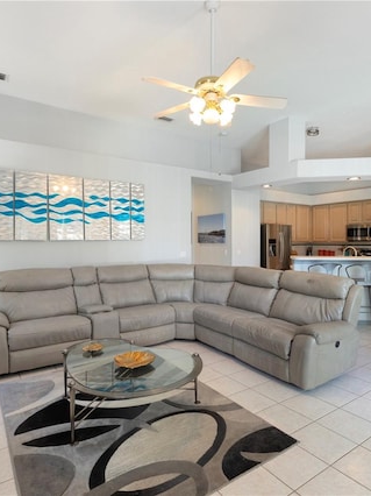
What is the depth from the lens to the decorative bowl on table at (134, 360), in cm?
243.5
